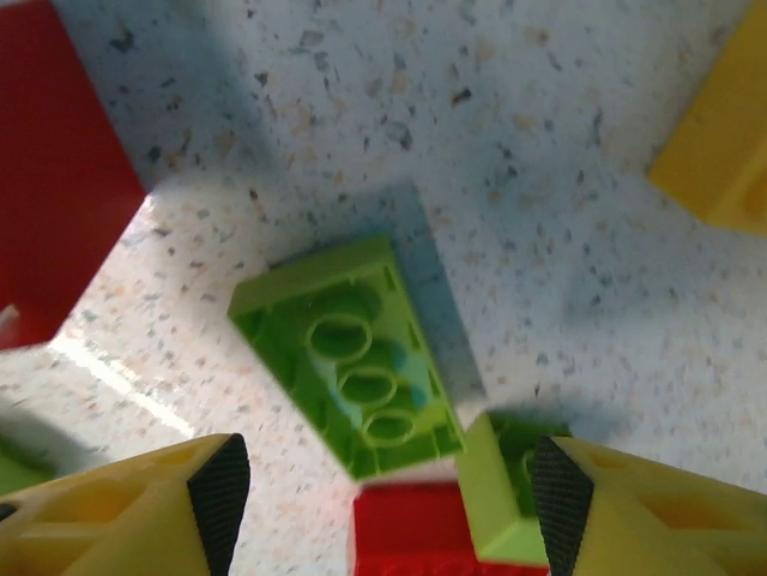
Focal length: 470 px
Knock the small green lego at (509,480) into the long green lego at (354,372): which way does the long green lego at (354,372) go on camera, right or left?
left
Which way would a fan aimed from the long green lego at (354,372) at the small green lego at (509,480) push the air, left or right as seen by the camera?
right
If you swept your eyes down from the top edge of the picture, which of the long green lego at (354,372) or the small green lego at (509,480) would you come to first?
the long green lego
